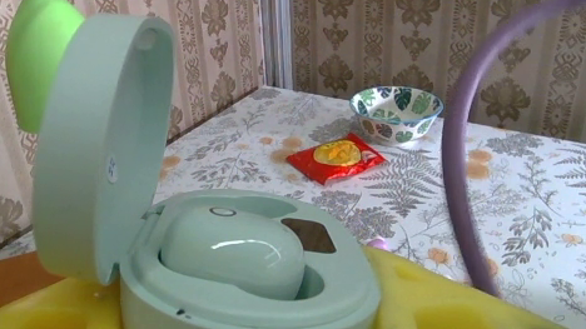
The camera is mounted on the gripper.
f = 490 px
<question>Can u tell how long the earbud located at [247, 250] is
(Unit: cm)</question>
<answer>Roughly 2.1cm</answer>
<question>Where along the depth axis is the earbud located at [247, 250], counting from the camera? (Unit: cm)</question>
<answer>Roughly 6.7cm</answer>
